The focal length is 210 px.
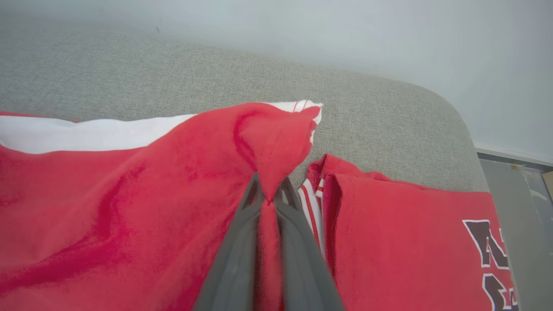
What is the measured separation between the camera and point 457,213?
0.19m

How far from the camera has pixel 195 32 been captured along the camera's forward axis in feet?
1.22

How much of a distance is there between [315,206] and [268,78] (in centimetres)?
16.1

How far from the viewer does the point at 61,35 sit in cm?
23.2

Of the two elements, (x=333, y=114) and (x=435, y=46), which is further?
(x=435, y=46)

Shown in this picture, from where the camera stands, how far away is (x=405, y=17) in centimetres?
32.4

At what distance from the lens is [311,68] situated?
0.891 feet

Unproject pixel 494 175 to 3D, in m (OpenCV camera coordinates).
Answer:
(0.697, 0.011, 0.646)

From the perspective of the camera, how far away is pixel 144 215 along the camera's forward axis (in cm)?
14.0

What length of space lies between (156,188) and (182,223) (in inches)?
1.27

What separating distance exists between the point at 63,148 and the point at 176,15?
31.0 centimetres

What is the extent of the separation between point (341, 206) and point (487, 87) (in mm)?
515

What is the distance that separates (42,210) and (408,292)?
0.848 ft

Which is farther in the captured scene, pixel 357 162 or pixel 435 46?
pixel 435 46

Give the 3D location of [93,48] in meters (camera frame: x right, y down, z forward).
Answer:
(-0.208, -0.141, 0.229)

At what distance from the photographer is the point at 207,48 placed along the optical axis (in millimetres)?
258

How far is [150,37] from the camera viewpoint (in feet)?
0.82

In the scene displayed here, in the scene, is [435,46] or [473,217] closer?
[473,217]

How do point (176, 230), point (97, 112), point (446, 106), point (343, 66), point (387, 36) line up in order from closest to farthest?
point (176, 230) → point (97, 112) → point (446, 106) → point (387, 36) → point (343, 66)

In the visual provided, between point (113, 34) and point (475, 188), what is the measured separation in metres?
0.47

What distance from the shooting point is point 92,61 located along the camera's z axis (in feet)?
0.72

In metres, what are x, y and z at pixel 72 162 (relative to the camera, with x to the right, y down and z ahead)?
(-0.155, -0.007, 0.154)

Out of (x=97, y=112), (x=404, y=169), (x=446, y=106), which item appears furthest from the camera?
(x=446, y=106)
